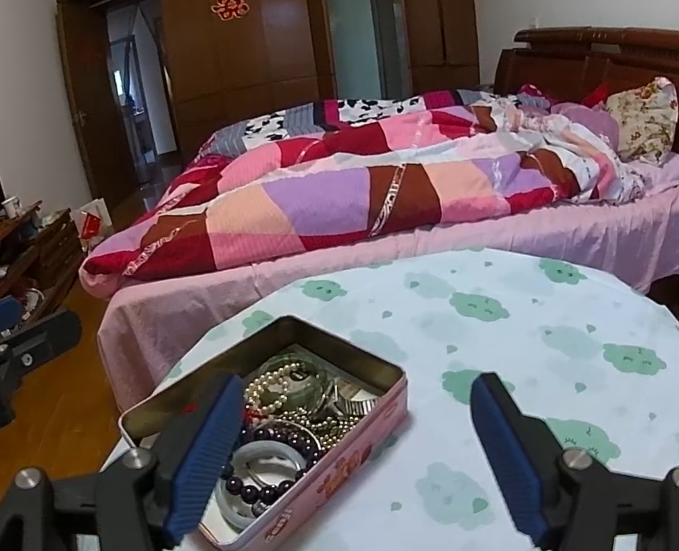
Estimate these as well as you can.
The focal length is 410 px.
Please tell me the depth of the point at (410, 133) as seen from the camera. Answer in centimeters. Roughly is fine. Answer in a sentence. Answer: The depth of the point at (410, 133) is 122 centimeters.
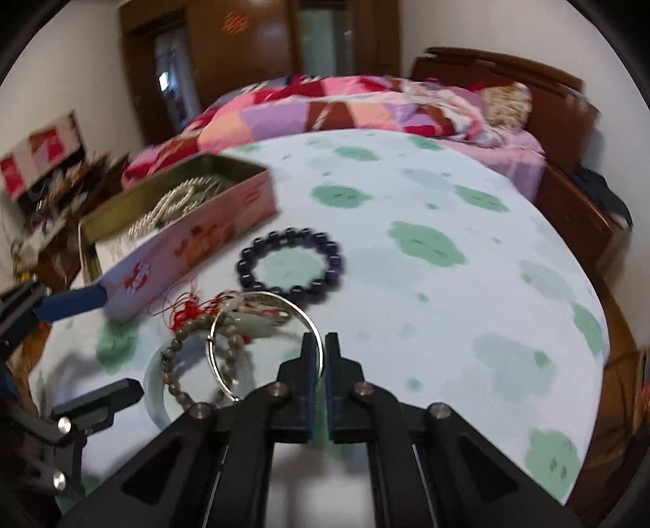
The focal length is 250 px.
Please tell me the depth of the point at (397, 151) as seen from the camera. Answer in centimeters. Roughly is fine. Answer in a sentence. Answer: The depth of the point at (397, 151) is 32 centimeters.
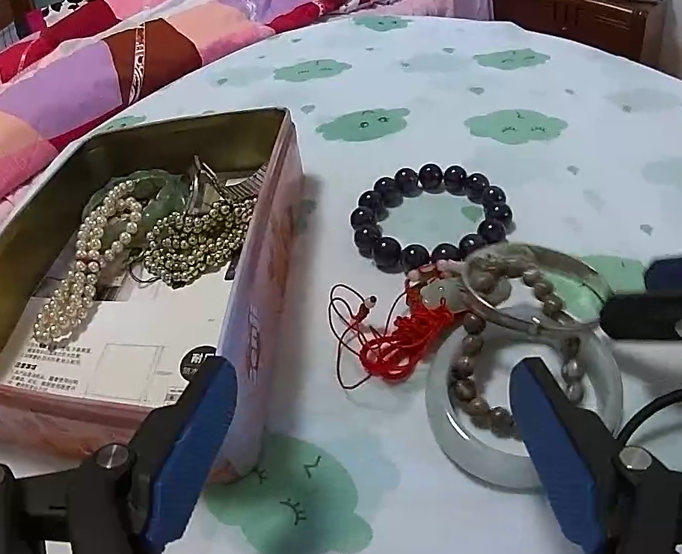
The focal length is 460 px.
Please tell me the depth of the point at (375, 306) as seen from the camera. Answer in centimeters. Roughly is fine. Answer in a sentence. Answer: The depth of the point at (375, 306) is 20 centimeters.
